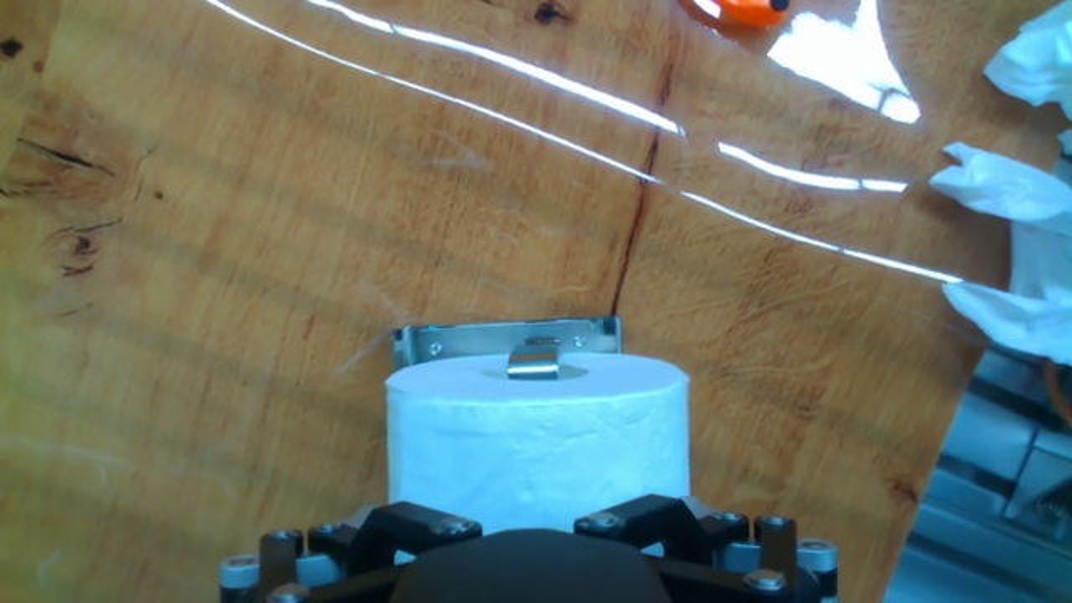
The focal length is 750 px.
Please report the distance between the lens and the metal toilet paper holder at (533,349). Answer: ~0.303 metres
